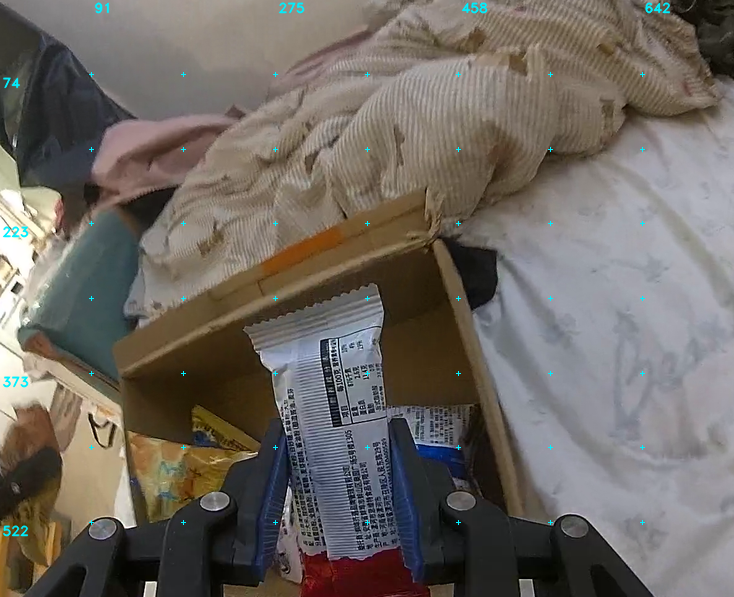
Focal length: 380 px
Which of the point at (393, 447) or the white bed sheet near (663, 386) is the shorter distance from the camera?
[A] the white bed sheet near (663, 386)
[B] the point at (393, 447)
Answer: B
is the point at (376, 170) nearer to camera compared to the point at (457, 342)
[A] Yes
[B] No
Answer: B
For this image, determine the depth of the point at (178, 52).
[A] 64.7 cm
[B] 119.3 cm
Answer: B
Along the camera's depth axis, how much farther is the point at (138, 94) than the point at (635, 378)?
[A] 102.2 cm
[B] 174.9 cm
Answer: A
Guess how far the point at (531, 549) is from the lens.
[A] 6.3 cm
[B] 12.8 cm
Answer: A
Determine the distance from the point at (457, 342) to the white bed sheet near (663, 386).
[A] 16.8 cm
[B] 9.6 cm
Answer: A
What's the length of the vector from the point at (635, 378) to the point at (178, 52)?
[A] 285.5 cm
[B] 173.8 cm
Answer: B
